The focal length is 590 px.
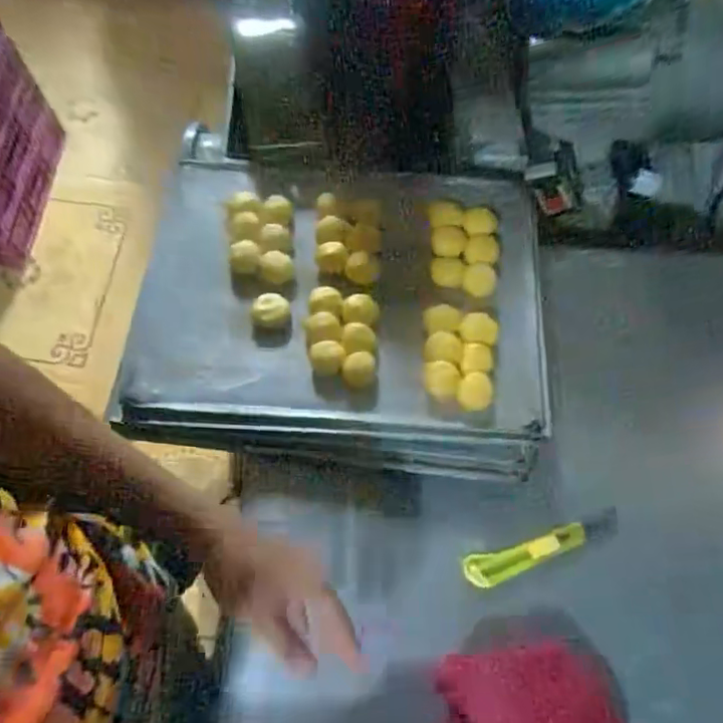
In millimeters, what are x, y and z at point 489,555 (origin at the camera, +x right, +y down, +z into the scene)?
(133, 202, 610)

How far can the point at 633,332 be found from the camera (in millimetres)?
905

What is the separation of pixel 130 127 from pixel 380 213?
1283 mm

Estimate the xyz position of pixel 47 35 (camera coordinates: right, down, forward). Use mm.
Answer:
(-835, -867, 1559)

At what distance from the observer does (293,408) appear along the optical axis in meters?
0.621

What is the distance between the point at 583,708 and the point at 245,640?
0.323 meters

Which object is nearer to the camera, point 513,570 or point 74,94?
point 513,570

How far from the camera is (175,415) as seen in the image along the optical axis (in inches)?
24.26

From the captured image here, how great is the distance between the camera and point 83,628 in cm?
35.5

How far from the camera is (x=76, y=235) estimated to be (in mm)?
1598

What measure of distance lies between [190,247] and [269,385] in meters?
0.203

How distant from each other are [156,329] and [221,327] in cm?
7.3

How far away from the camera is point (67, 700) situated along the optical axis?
32.9 cm

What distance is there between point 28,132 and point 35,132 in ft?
0.057

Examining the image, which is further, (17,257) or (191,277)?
(17,257)

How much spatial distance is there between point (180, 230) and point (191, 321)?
0.409ft

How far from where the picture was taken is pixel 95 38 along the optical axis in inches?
58.03

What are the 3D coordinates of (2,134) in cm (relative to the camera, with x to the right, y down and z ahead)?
(-87.4, -55.4, 142.7)

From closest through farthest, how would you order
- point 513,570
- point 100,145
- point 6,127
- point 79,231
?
point 513,570 → point 6,127 → point 79,231 → point 100,145

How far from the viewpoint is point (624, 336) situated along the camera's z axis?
0.914 meters

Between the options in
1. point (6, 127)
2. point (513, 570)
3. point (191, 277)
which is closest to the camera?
point (513, 570)

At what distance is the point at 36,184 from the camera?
5.070 ft

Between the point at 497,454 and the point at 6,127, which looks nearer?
the point at 497,454
